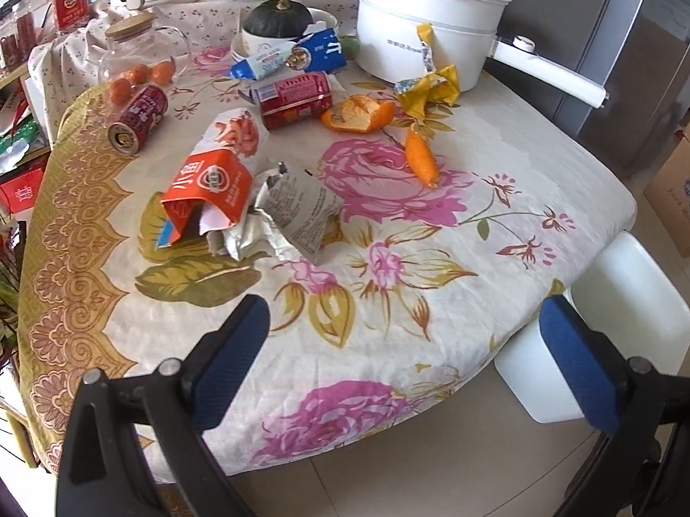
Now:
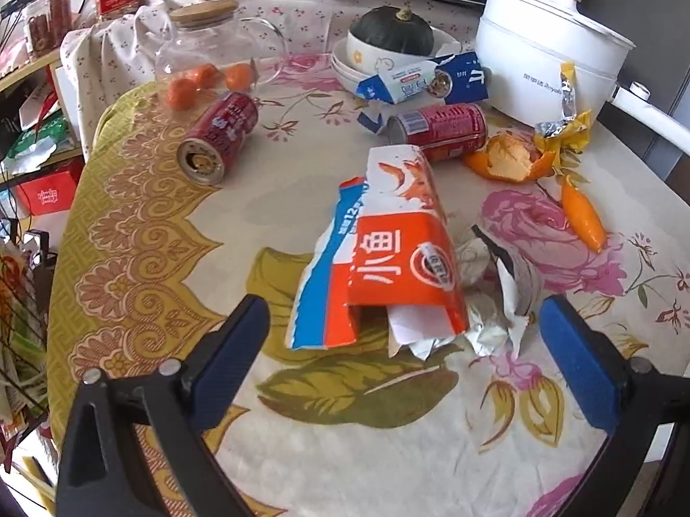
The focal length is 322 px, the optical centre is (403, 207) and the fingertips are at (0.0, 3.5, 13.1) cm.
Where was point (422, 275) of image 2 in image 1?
[201, 182]
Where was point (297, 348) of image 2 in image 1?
[157, 249]
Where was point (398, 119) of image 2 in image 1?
[256, 91]
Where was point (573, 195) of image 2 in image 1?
[411, 138]
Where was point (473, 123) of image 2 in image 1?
[317, 86]
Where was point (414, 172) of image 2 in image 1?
[233, 125]
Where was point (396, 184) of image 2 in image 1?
[218, 134]
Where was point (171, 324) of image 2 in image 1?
[95, 245]
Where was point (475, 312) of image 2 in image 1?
[265, 221]
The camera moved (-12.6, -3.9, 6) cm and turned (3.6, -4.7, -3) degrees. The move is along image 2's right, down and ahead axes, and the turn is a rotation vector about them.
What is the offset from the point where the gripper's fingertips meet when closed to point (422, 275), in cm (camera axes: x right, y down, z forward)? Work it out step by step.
Same point in image 1: (201, 182)
Lens distortion: too large to triangulate
Depth ≈ 13.3 cm
Right of the camera = (x - centre x) · depth / focal length = (422 - 403) · 13.3 / 322 = 0.8 cm
Down from the camera = (y - centre y) · depth / focal length = (275 - 207) · 13.3 / 322 = 2.8 cm
From the fingertips = (right, down, depth) - fingertips = (0.8, 2.8, 13.3) - (0.0, 3.5, 13.1) = (0.8, -0.7, 0.2) cm
If I closed now, would that point be between the fingertips? yes
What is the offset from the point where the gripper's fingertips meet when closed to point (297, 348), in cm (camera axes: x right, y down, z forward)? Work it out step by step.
Same point in image 1: (157, 249)
Lens distortion: too large to triangulate
Depth ≈ 15.6 cm
Right of the camera ≈ -5.8 cm
Down from the camera ≈ 7.7 cm
From the fingertips = (right, down, depth) - fingertips = (-5.8, 7.7, 15.6) - (0.0, 3.5, 13.1) = (-5.8, 4.2, 2.5) cm
If I closed now, would that point be between the fingertips? no
